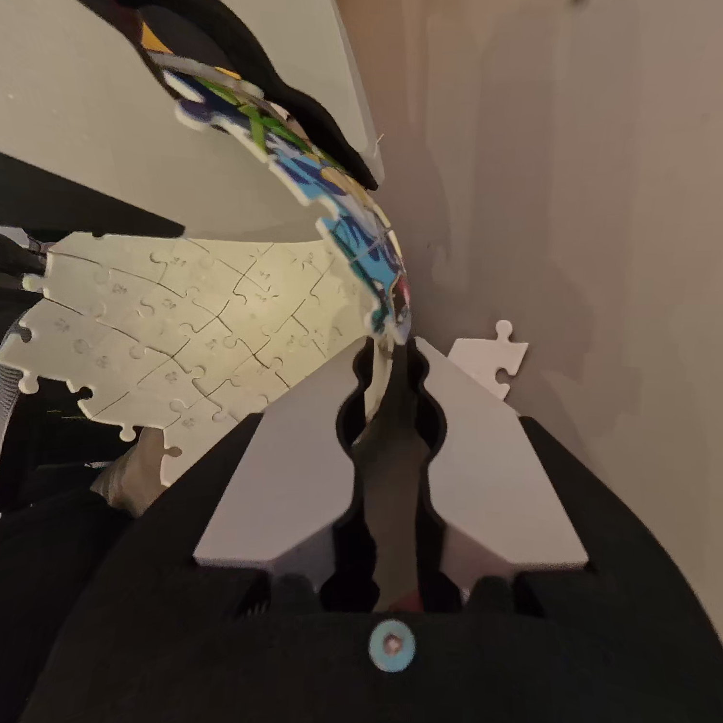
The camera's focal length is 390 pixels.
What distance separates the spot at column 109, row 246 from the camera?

6.2 in

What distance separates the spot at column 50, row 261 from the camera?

5.9 in

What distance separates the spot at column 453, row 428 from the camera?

3.5 in

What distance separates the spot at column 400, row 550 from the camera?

6.0 in

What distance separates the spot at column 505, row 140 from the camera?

5.5 in

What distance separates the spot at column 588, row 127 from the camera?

4.7 in

